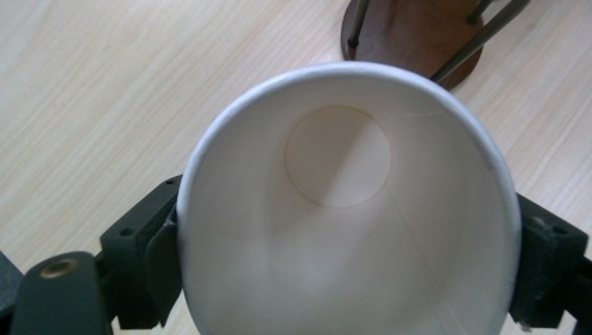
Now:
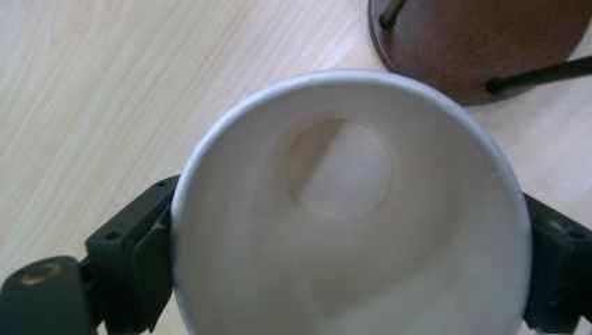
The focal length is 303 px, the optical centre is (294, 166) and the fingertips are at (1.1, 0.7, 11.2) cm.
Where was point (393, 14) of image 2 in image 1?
[354, 37]
